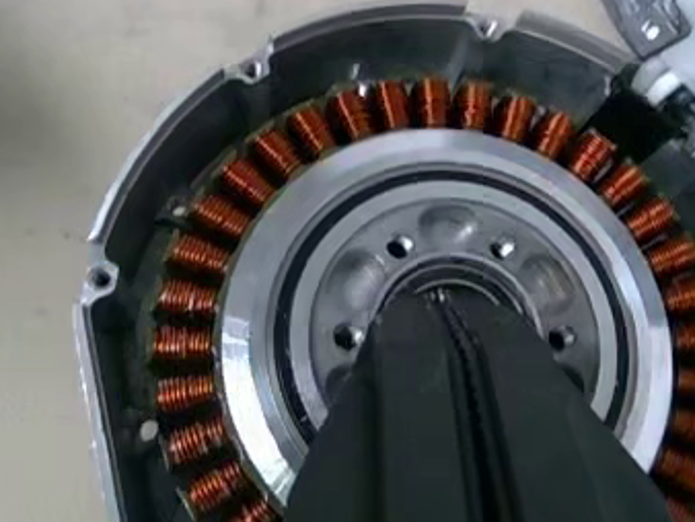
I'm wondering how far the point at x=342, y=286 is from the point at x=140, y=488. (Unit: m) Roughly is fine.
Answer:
Around 0.03 meters
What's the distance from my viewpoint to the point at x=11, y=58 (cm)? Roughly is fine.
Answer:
Around 13 centimeters
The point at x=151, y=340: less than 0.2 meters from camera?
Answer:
Yes
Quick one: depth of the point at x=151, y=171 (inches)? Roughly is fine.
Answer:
Around 4 inches
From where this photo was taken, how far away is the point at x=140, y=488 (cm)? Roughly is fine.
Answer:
Around 10 centimeters
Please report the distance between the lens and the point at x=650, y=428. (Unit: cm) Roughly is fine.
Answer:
Around 11 centimeters
